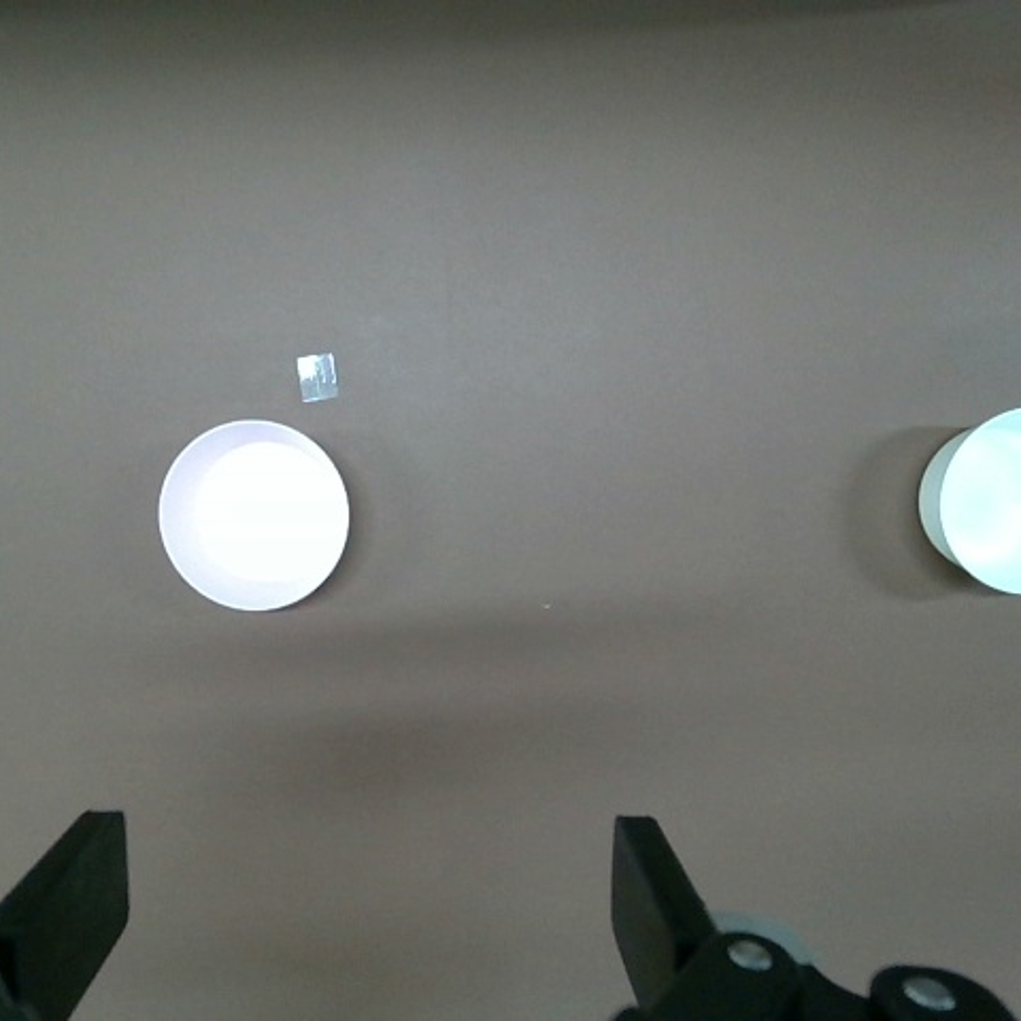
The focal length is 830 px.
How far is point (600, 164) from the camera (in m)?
0.540
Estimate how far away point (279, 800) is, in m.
0.574
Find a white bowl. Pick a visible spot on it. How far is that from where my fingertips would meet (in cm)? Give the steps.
Where the fingertips would meet: at (373, 831), depth: about 16.4 cm
White bowl: at (1015, 500), depth: about 54.6 cm
Forward = object depth - fingertip depth = 54.6 - 16.4 = 38.2 cm
Right of the fingertips: about 40.5 cm
Down from the fingertips: about -7.5 cm
Straight-line distance = sqrt(forward^2 + right^2 + down^2) = sqrt(38.2^2 + 40.5^2 + (-7.5)^2) = 56.2 cm
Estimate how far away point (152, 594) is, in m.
0.564
